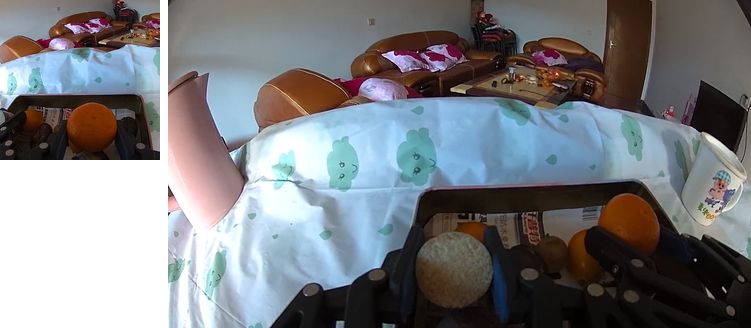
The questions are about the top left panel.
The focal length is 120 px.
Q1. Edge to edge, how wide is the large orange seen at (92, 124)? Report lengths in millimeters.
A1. That'd be about 44 mm.

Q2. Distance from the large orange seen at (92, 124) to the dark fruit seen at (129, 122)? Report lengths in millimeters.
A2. It's about 61 mm.

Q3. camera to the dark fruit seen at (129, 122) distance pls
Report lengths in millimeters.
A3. 134 mm from the camera.

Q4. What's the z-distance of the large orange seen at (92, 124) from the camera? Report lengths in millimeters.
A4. 95 mm, roughly.

